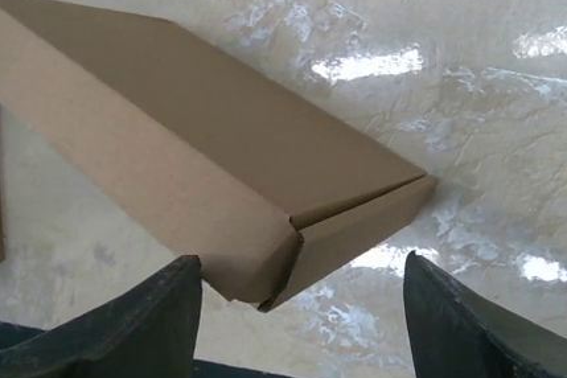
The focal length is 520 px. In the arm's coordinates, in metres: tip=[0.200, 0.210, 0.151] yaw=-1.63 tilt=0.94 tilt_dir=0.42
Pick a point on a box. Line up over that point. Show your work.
Box: at (243, 176)
Going straight down, the gripper lands at: (307, 263)
Gap right in the picture ≈ -0.021 m
Gap up in the picture ≈ 0.025 m
Picture right, in the arm's axes = (cos(yaw), sin(yaw)) = (cos(-1.63), sin(-1.63)) = (-0.059, -0.998)
Picture up, in the arm's axes = (-sin(yaw), cos(yaw)) = (0.998, -0.059)
Move = gap right × picture right + gap up × picture up = -0.021 × (-0.059, -0.998) + 0.025 × (0.998, -0.059) = (0.026, 0.019) m
Target = tip + move = (0.200, 0.210) + (0.026, 0.019) = (0.226, 0.229) m
Length of the move = √(0.026² + 0.019²) = 0.032 m
Lined up already (within 0.02 m)? 0.032 ≥ 0.02, so no
